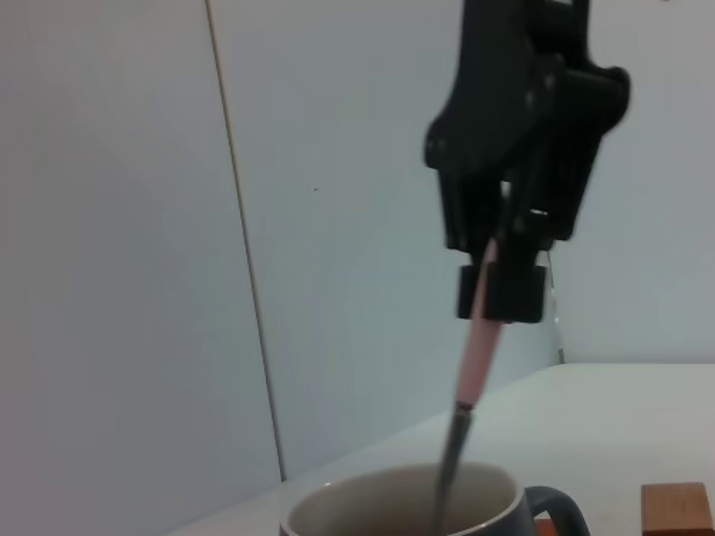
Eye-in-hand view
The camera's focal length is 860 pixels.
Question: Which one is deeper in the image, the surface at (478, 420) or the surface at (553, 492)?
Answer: the surface at (478, 420)

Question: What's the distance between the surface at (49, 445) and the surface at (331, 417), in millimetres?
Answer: 226 mm

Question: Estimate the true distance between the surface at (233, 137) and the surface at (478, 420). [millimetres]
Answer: 309 mm

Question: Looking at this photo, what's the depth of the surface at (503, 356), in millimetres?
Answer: 828 mm

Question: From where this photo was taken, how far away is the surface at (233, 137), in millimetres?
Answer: 593 mm

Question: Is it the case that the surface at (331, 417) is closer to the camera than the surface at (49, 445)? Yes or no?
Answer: no

